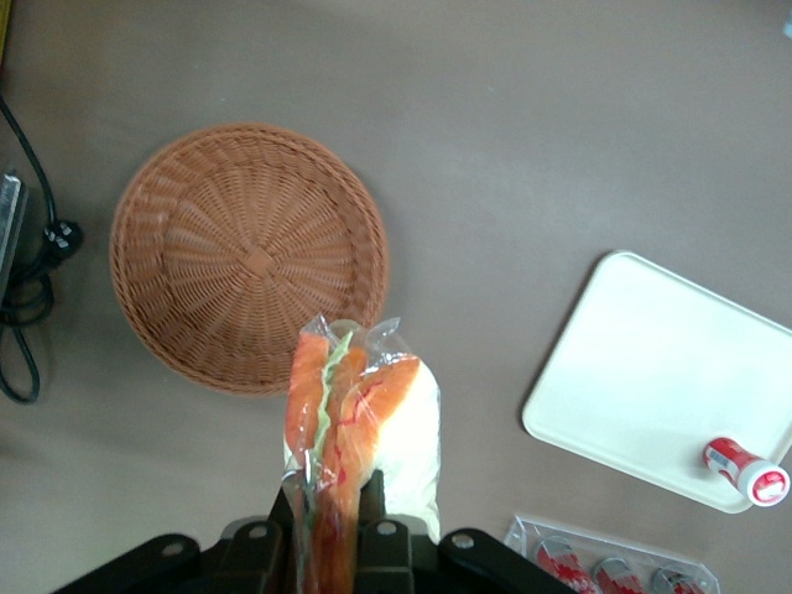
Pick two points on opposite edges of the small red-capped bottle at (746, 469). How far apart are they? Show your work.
True size ≈ 4.9 cm
Opposite edges: (734, 485), (758, 456)
Size in pixels = √((758 - 734)² + (485 - 456)²) = 38 px
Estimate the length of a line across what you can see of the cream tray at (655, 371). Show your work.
True size ≈ 26.5 cm
Opposite edges: (641, 478), (727, 300)
Size in pixels = √((727 - 641)² + (478 - 300)²) = 198 px
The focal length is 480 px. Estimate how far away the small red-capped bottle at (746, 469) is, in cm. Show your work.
Depth = focal length · true size / size in pixels = 480 · 4.9 / 38 = 61.9 cm
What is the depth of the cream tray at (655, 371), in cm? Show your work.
Depth = focal length · true size / size in pixels = 480 · 26.5 / 198 = 64.2 cm
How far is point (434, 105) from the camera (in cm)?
54.0
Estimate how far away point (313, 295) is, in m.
0.558
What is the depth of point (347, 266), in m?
0.553
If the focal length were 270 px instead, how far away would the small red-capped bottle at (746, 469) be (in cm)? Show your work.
Depth = focal length · true size / size in pixels = 270 · 4.9 / 38 = 34.8 cm
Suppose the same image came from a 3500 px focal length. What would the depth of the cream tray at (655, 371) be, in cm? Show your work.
Depth = focal length · true size / size in pixels = 3500 · 26.5 / 198 = 468.4 cm
